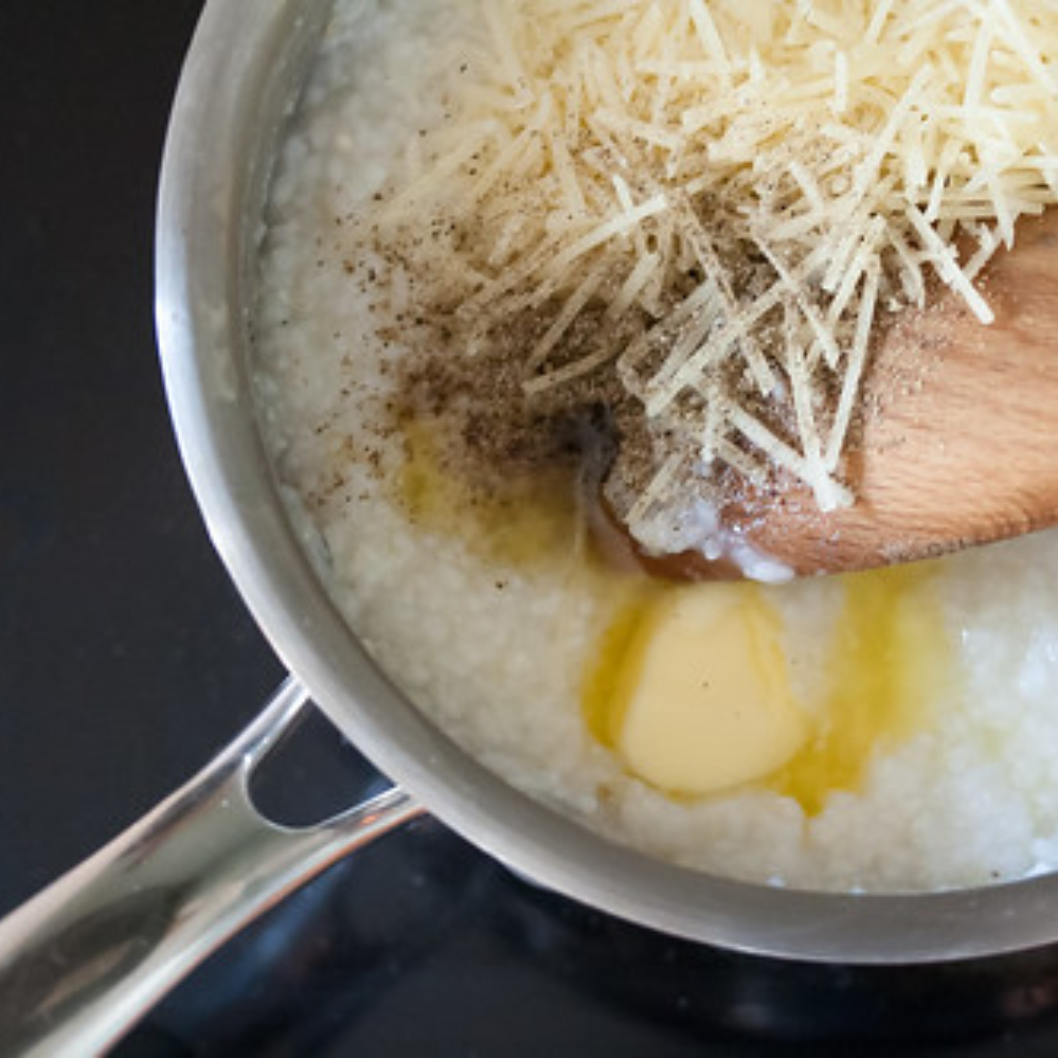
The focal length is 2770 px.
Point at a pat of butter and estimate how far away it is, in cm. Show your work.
Position in the image: (706, 694)
Edge pixels: (697, 792), (719, 586)
Size in pixels = √((719 − 697)² + (792 − 586)²) = 207 px
True size ≈ 3.4 cm
Depth = focal length × true size ÷ size in pixels = 2770 × 3.4 ÷ 207 = 45.5 cm
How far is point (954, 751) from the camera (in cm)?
45.7
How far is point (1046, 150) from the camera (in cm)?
42.9
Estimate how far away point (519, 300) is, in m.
0.44
